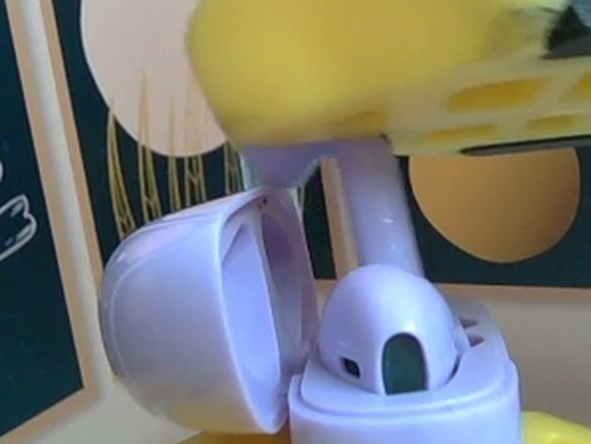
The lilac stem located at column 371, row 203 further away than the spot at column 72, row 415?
No
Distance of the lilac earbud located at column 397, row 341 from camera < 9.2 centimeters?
Yes
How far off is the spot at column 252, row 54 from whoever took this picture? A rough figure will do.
Roughly 8 centimeters from the viewpoint.
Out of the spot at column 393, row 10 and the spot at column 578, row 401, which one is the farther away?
Farther: the spot at column 578, row 401
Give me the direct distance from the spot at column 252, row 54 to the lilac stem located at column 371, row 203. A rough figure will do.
My estimate is 2 centimeters.
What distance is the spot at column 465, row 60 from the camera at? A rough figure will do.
6 centimeters.
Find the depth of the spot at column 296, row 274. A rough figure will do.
I'd estimate 9 centimeters.
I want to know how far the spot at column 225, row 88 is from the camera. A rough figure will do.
Looks like 8 centimeters.
